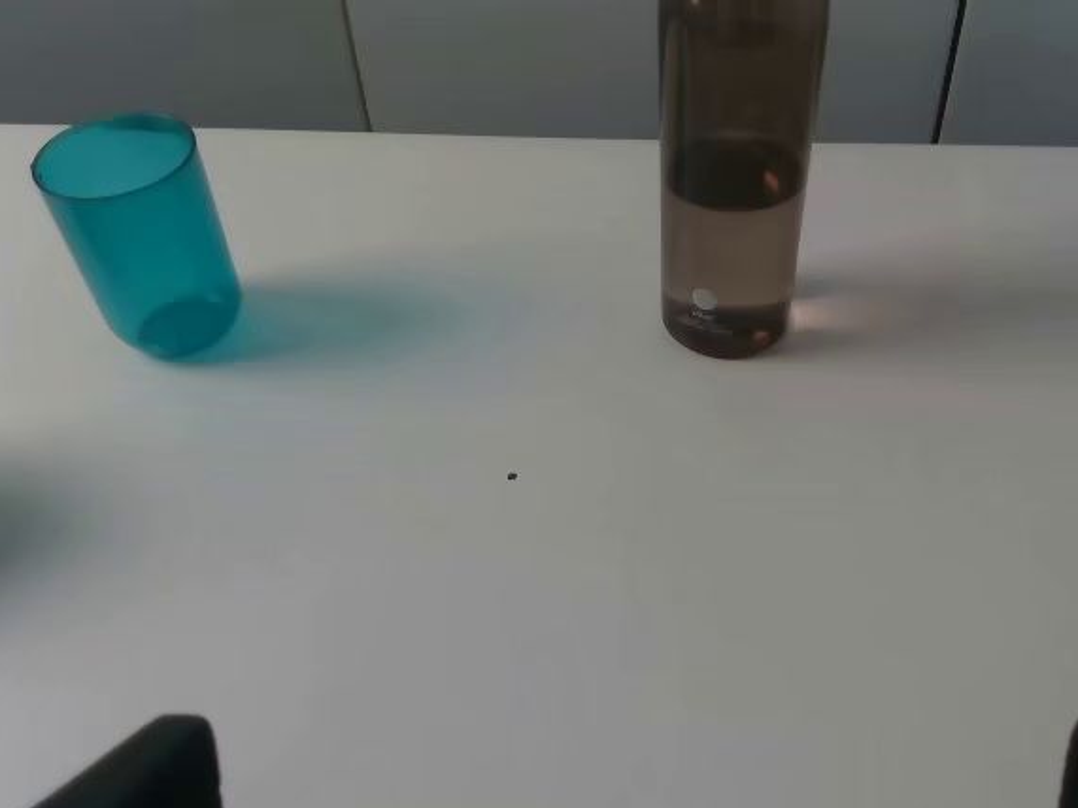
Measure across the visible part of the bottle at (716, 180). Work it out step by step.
Physical size ≈ 6.1 cm
Edge pixels: (661, 180), (807, 180)
Size in the image = 807 - 661 = 146 px
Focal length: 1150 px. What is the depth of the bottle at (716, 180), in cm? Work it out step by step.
Depth = focal length * physical size / size in the image = 1150 * 6.1 / 146 = 48.0 cm
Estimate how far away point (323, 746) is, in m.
0.405
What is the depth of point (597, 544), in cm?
46.8
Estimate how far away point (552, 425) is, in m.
0.520
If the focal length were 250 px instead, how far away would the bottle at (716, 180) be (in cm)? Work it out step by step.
Depth = focal length * physical size / size in the image = 250 * 6.1 / 146 = 10.4 cm
